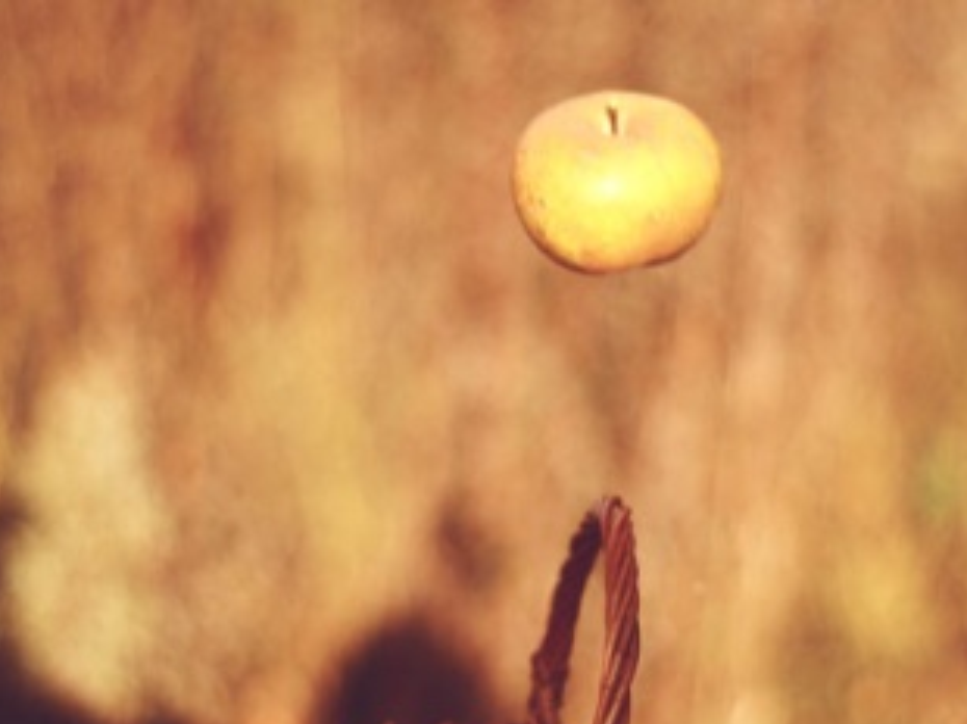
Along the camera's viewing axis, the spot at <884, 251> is 120 centimeters out.
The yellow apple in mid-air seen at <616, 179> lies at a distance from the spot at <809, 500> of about 22 centimeters.
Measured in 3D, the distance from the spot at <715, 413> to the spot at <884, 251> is 10 centimeters.
